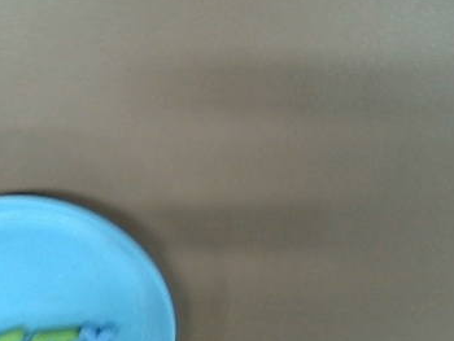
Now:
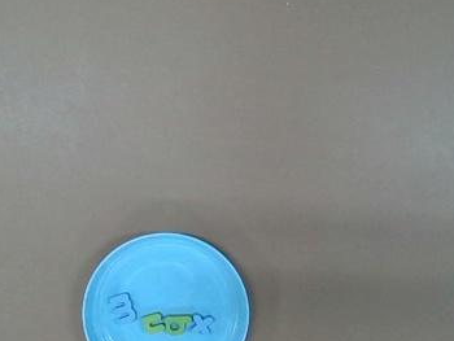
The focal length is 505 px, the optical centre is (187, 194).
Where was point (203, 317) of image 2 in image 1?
[98, 328]
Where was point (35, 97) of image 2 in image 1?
out of view
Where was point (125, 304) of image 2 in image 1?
out of view
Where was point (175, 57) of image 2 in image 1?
out of view
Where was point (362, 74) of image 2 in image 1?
out of view
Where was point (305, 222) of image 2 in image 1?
[271, 155]
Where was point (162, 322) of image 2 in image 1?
out of view
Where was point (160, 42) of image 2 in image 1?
out of view
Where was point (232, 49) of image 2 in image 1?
out of view
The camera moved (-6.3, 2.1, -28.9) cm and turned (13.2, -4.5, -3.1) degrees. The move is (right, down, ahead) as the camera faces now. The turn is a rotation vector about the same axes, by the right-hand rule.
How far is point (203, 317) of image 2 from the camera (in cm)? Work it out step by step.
Match in image 1: (98, 328)
Lens distortion: small
Corrected for the turn = (98, 328) rotated by (-13.2, 4.5, 3.1) degrees = (121, 456)
Shift in y = 456 - 317 = 139 px
Pixels from centre = 456 - 194 = 262 px
Depth = (focal length * move down - pixels from centre * move ahead) / shift = (505 * 2.1 - 262 * (-28.9)) / 139 = (1060.5 - (-7571.8)) / 139 = 8632.3 / 139 = 62.1 cm
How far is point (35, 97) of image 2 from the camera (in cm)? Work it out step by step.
Match in image 1: out of view, so can't triangulate
Depth ~ 60.5 cm
